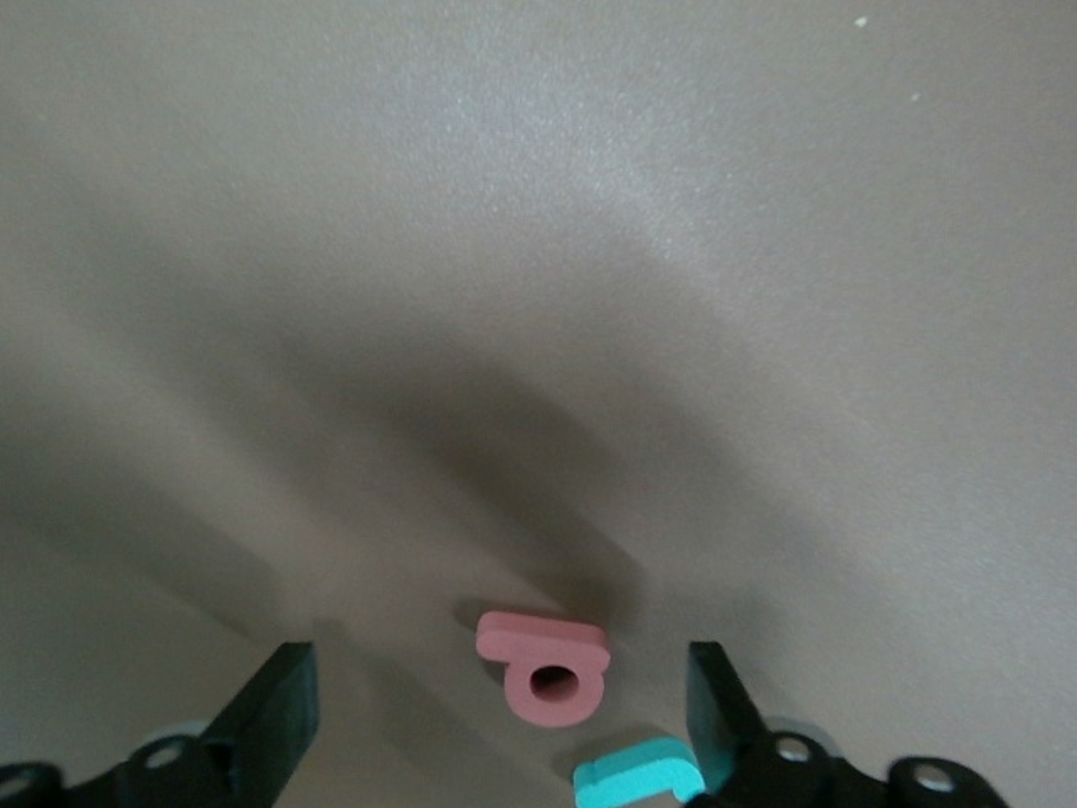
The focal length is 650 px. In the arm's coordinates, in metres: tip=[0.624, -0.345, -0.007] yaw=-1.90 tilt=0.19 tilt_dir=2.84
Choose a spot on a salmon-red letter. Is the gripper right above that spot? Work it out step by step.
Salmon-red letter: at (542, 664)
Spot straight below the gripper: (502, 657)
Gap right in the image ≈ 0.010 m
Gap up in the image ≈ 0.004 m
Image right, in the arm's axes = (cos(yaw), sin(yaw)) = (cos(-1.90), sin(-1.90)) = (-0.323, -0.946)
Image up, in the arm's axes = (-sin(yaw), cos(yaw)) = (0.946, -0.323)
Move = gap right · image right + gap up · image up = 0.010 · (-0.323, -0.946) + 0.004 · (0.946, -0.323) = (0.001, -0.011) m
Goal = tip + move = (0.624, -0.345) + (0.001, -0.011) = (0.625, -0.356) m
Length of the move = √(0.001² + (-0.011)²) = 0.011 m
Lined up (within 0.02 m)? 0.011 < 0.02, so yes
